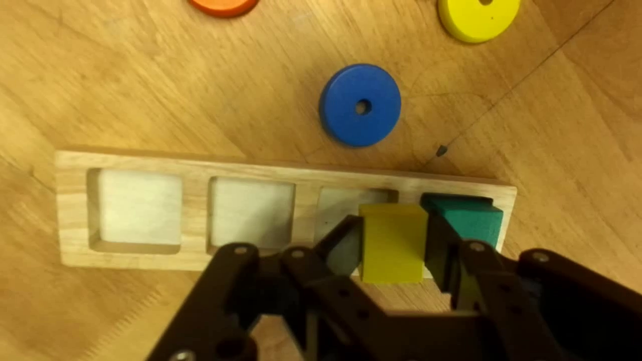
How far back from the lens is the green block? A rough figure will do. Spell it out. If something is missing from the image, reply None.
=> One hundred seventy-four millimetres.
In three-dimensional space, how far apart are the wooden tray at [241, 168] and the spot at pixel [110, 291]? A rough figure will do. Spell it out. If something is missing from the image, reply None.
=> Ninety-four millimetres.
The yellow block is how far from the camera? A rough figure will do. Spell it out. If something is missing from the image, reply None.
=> One hundred fifty-five millimetres.
